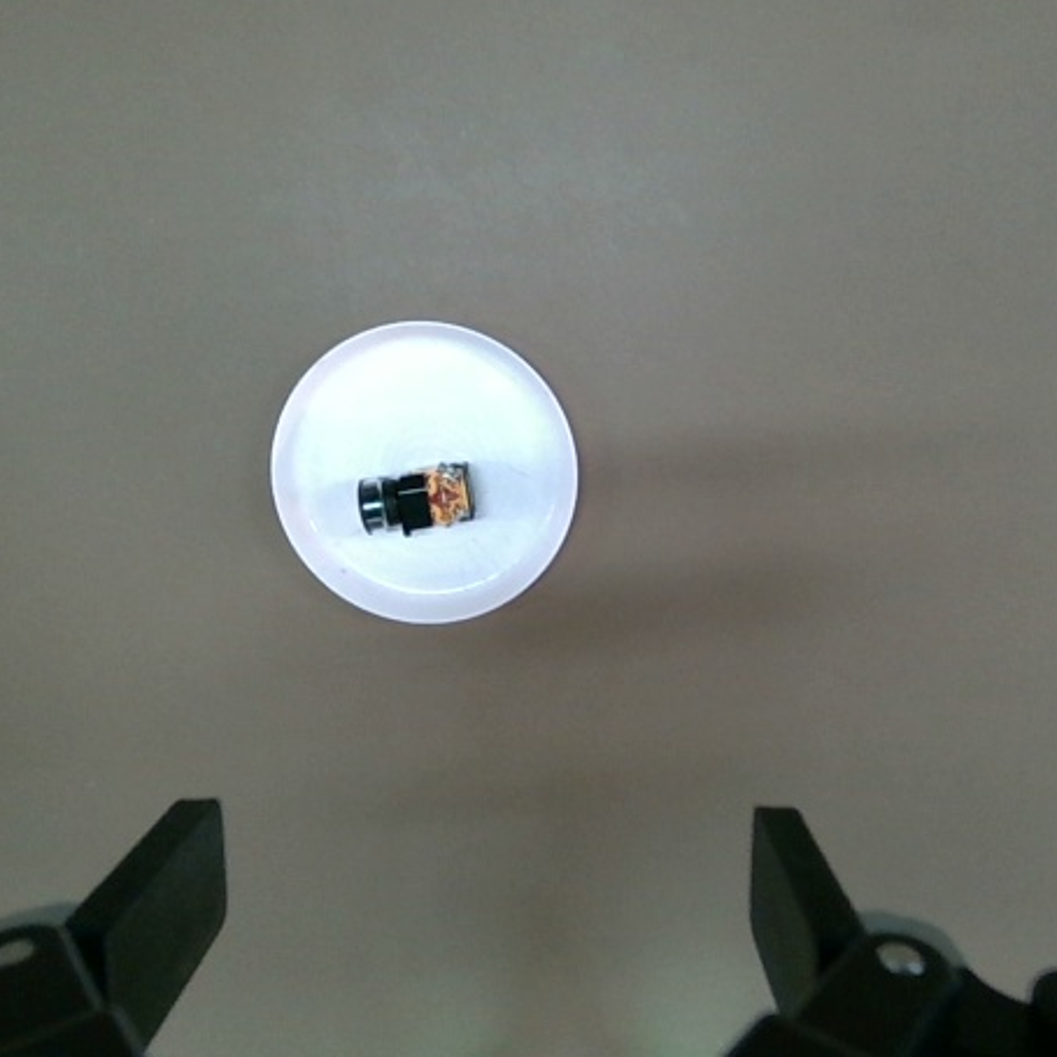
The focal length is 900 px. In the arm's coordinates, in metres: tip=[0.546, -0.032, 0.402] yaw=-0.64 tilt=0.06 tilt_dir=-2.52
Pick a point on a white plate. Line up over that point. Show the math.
White plate: pixel (401, 399)
Where the gripper would land: (543, 487)
Gap right in the image ≈ -0.084 m
Gap up in the image ≈ 0.054 m
Image right, in the arm's axes = (cos(yaw), sin(yaw)) = (cos(-0.64), sin(-0.64)) = (0.802, -0.597)
Image up, in the arm's axes = (-sin(yaw), cos(yaw)) = (0.597, 0.802)
Move = gap right × image right + gap up × image up = -0.084 × (0.802, -0.597) + 0.054 × (0.597, 0.802) = (-0.035, 0.093) m
Goal = tip + move = (0.546, -0.032) + (-0.035, 0.093) = (0.511, 0.061) m
Length of the move = √((-0.035)² + 0.093²) = 0.099 m
Lined up to begin with (within 0.02 m)? 0.099 ≥ 0.02, so no
